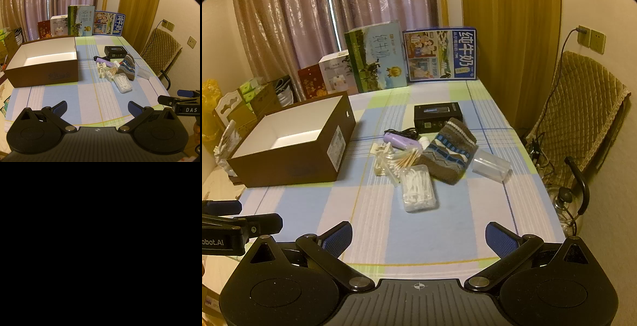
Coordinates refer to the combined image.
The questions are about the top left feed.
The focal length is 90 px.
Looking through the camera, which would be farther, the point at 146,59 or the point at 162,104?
the point at 146,59

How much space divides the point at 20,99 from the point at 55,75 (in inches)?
8.03

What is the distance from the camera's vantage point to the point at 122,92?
37.8 centimetres

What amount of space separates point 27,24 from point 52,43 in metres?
1.36

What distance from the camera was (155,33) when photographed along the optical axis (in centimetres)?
80.8

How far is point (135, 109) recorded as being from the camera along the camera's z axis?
110mm

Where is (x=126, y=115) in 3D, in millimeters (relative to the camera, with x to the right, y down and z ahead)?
(105, 134, 316)

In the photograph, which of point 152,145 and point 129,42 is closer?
point 152,145

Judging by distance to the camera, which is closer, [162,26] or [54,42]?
[54,42]

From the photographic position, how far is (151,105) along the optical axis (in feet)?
1.14

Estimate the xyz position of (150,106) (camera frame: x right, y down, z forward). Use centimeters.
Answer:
(23.1, 12.0, 34.6)

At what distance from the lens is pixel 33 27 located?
1164 millimetres

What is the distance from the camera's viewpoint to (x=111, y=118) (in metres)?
0.30

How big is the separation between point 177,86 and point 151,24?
0.78 metres

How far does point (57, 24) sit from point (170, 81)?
121.7 cm

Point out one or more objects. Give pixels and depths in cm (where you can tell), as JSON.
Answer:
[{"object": "checked tablecloth", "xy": [87, 94], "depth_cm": 36.2}, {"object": "white clip", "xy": [101, 70], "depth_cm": 42.3}, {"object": "black box", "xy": [115, 52], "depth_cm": 52.4}, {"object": "clear cup", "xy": [143, 74]}, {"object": "open brown cardboard box", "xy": [41, 73], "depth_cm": 31.4}, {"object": "padded chair", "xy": [161, 52], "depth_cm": 79.0}]

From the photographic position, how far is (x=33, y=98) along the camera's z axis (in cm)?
31.1

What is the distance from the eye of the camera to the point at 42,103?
11.99 inches
